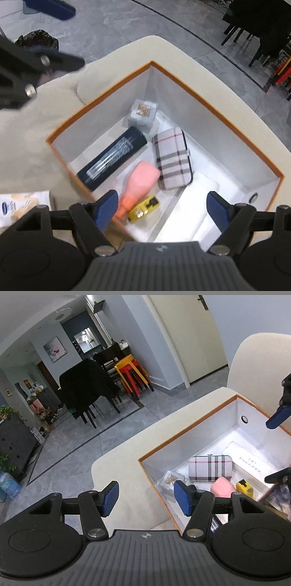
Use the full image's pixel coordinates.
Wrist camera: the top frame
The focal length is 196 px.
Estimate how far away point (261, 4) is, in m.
1.25
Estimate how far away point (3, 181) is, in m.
0.26
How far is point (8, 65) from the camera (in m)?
0.08
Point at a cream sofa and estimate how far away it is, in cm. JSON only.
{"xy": [9, 154], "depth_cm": 28.5}
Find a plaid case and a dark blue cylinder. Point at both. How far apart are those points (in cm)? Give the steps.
Plaid case: pixel (173, 158), depth ≈ 32.5 cm
Dark blue cylinder: pixel (114, 158), depth ≈ 30.9 cm
Gap across the image ≈ 9.5 cm
Depth gap = 32.5 - 30.9 = 1.6 cm
Straight-line distance = sqrt(gap across the image^2 + depth gap^2) = sqrt(9.5^2 + 1.6^2) = 9.6 cm
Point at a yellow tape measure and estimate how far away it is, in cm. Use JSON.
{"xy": [144, 208], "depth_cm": 27.1}
